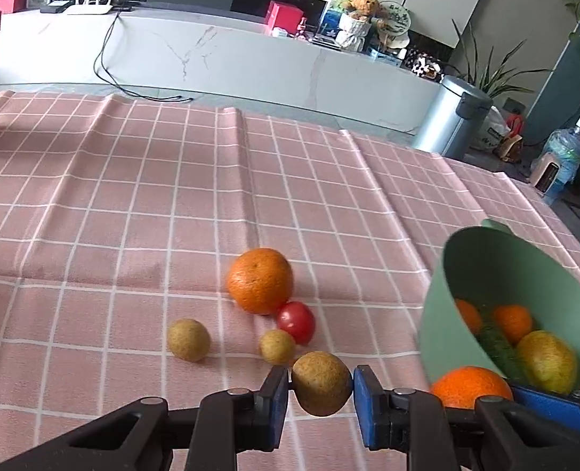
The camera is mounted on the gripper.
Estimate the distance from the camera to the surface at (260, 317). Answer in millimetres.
Roughly 277 mm

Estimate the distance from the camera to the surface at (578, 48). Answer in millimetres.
Roughly 1841 mm

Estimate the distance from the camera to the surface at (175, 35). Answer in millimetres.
Roughly 1413 mm

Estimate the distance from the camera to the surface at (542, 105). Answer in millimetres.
Roughly 2152 mm

